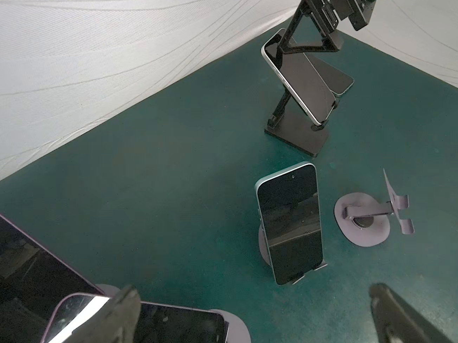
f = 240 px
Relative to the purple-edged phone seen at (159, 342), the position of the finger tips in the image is higher.
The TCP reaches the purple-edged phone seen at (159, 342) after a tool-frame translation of 7.9 cm left, 12.9 cm down and 5.5 cm forward.
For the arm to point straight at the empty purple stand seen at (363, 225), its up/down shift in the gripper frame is 15.7 cm down.
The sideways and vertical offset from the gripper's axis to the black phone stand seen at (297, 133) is 9.0 cm right and 7.0 cm down.
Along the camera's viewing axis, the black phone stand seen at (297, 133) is 46.4 cm out.
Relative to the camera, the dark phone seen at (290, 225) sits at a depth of 26.9 cm.
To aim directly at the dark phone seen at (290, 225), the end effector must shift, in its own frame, down.
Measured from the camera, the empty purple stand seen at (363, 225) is 36.8 cm away.
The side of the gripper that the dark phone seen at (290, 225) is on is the right.
